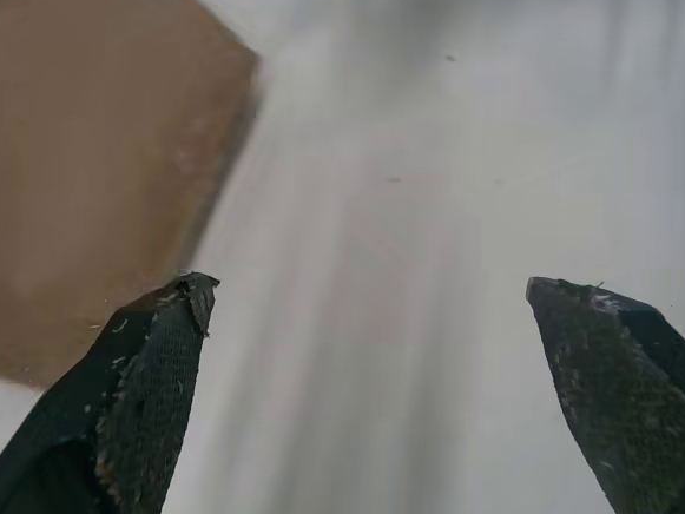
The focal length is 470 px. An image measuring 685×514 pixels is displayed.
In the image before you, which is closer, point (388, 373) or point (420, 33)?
point (388, 373)

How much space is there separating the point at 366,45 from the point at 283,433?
0.238 metres

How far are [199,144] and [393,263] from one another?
130mm

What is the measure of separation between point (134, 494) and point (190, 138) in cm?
22.7

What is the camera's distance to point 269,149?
0.924ft

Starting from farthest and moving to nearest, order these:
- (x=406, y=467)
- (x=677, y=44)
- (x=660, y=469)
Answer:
1. (x=677, y=44)
2. (x=406, y=467)
3. (x=660, y=469)

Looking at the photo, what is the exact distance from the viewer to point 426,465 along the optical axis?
0.196m

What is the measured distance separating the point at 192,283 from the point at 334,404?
142 millimetres

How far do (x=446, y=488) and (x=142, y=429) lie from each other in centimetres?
15.8

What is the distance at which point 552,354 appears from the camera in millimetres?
95

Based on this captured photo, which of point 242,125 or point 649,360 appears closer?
point 649,360

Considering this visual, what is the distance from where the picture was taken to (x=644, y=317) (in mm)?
74

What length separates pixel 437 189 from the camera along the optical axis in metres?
0.252

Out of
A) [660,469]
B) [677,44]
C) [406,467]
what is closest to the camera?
[660,469]

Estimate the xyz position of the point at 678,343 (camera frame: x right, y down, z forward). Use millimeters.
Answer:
(49, 13, 69)

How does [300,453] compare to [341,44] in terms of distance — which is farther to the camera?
[341,44]

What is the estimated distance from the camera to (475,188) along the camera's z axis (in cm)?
24.8

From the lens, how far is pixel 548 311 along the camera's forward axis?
3.80 inches

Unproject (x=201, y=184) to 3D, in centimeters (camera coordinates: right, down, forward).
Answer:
(-8.3, -4.2, 26.9)

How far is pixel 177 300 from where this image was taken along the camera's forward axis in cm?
8.4

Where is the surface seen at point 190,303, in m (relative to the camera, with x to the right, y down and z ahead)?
(-0.030, 0.009, 0.089)

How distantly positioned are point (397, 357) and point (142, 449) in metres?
0.164

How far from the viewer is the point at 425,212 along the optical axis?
0.247m
